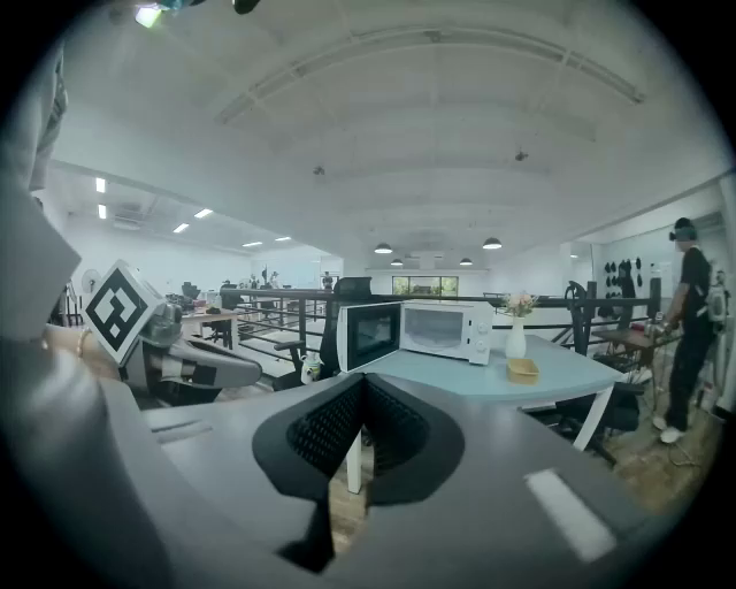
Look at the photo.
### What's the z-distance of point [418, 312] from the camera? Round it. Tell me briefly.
Looks like 82cm.

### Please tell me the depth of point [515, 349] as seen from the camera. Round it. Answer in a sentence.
It's about 63cm away.

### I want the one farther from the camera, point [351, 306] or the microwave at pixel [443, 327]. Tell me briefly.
the microwave at pixel [443, 327]

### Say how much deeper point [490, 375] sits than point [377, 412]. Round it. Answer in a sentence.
I'd say 44cm.

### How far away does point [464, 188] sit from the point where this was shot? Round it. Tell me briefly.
Roughly 313cm from the viewpoint.

